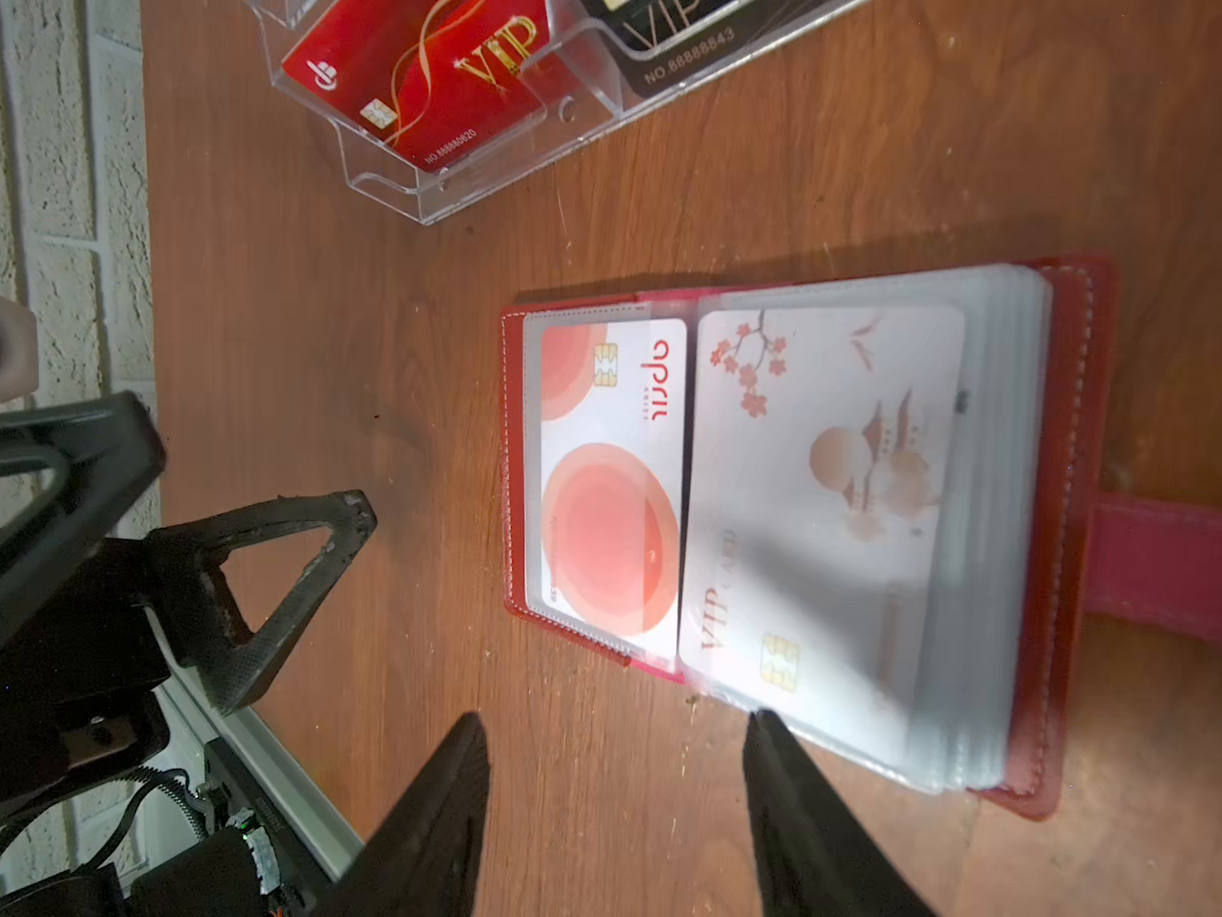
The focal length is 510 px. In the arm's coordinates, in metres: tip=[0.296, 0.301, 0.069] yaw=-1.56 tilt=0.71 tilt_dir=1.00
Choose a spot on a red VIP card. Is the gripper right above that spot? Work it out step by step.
Red VIP card: at (408, 65)
Spot straight below the gripper: (712, 645)
Error right in the image ~ -0.092 m
Error up in the image ~ 0.151 m
Image right, in the arm's axes = (cos(yaw), sin(yaw)) = (cos(-1.56), sin(-1.56)) = (0.011, -1.000)
Image up, in the arm's axes = (-sin(yaw), cos(yaw)) = (1.000, 0.011)
Move = error right * image right + error up * image up = -0.092 * (0.011, -1.000) + 0.151 * (1.000, 0.011) = (0.150, 0.094) m
New position = tip + move = (0.296, 0.301) + (0.150, 0.094) = (0.446, 0.395) m
Distance to move = sqrt(0.150**2 + 0.094**2) = 0.177 m
Lined up (within 0.02 m)? 0.177 >= 0.02, so no
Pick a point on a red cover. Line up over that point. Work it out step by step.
Red cover: at (1081, 275)
Spot straight below the gripper: (712, 645)
Error right in the image ~ 0.066 m
Error up in the image ~ 0.080 m
Image right, in the arm's axes = (cos(yaw), sin(yaw)) = (cos(-1.56), sin(-1.56)) = (0.011, -1.000)
Image up, in the arm's axes = (-sin(yaw), cos(yaw)) = (1.000, 0.011)
Move = error right * image right + error up * image up = 0.066 * (0.011, -1.000) + 0.080 * (1.000, 0.011) = (0.081, -0.065) m
New position = tip + move = (0.296, 0.301) + (0.081, -0.065) = (0.377, 0.236) m
Distance to move = sqrt(0.081**2 + (-0.065)**2) = 0.104 m
Lined up already (within 0.02 m)? 0.104 >= 0.02, so no
